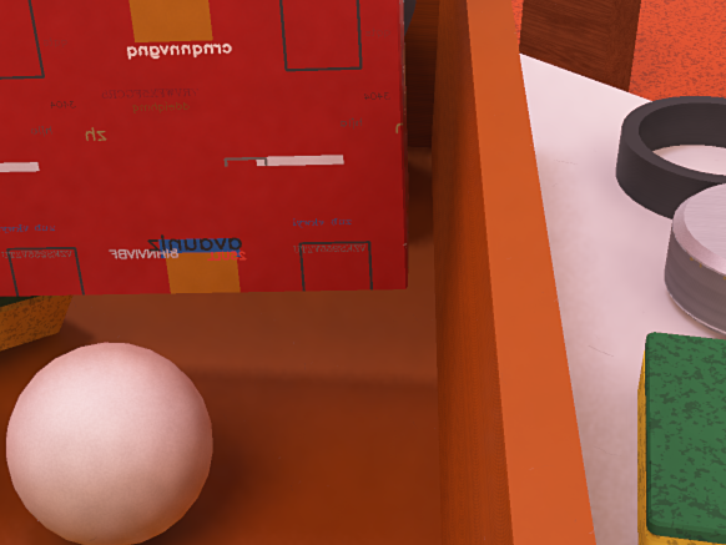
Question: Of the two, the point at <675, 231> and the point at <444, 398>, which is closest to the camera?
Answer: The point at <444, 398>

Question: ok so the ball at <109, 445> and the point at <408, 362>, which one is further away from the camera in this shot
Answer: The point at <408, 362>

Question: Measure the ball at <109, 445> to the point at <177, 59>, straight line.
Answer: 12.0 centimetres

